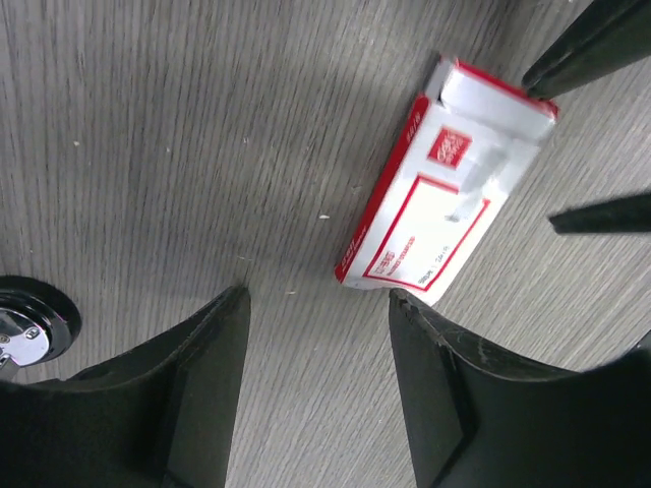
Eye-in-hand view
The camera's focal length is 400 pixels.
How far does the surface at [357, 401] lie from the point of view of this shot? Give it in inches. Answer in JSON.
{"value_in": 7.6}

How far does the surface at [560, 198] lie from the point of view of this shot? Give it in inches. Answer in JSON.
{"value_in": 5.7}

How far does the surface at [134, 303] lie from the point of view of this shot? Give it in inches. Answer in JSON.
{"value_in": 5.9}

How far does the surface at [359, 66] lie from the point of view of this shot? Give it in inches. Answer in JSON.
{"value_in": 4.5}

How far does the surface at [528, 255] lie from the point of view of this shot? Give it in inches. Answer in JSON.
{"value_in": 6.2}

How far does the surface at [569, 263] lie from the point of view of this shot? Give it in inches. Answer in JSON.
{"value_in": 6.4}

Range to the surface at [463, 144]? Give it in inches. Answer in JSON.
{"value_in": 4.6}

Quick check: how far is the surface at [569, 263] from the surface at [463, 144]? Give it in inches. Answer in JSON.
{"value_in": 3.3}

